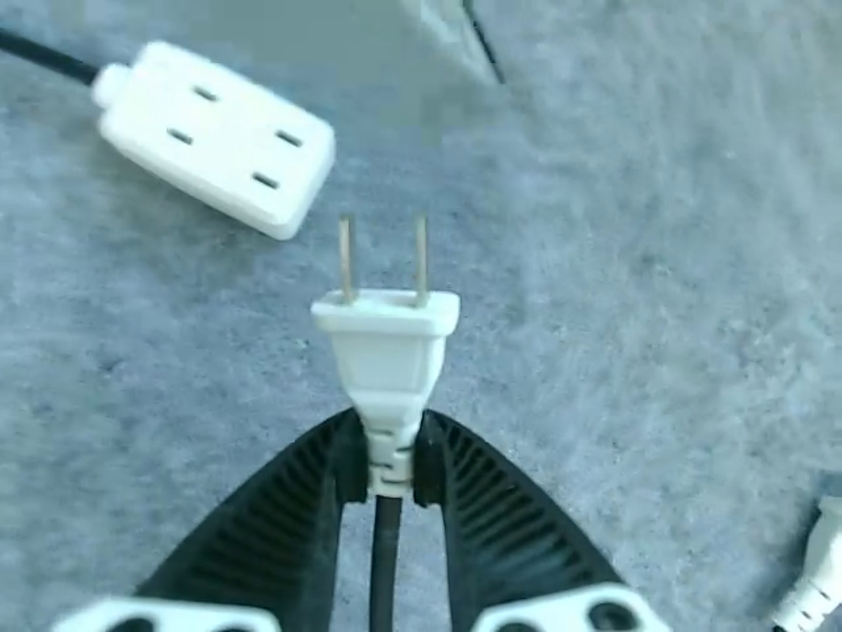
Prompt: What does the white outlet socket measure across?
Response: 31 millimeters.

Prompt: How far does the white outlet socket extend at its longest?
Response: 57 millimeters.

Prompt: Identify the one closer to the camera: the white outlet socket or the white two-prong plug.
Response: The white two-prong plug.

